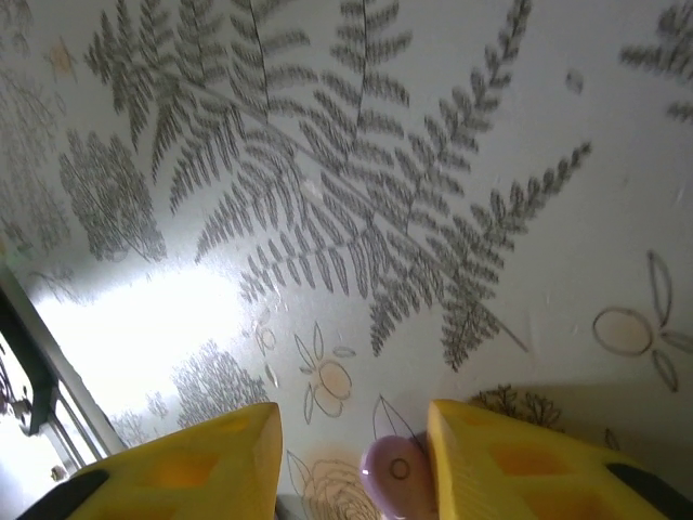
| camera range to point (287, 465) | 5.2 inches |
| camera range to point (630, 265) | 2.6 inches |
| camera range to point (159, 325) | 6.2 inches |
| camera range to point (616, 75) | 2.4 inches |
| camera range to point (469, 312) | 3.3 inches |
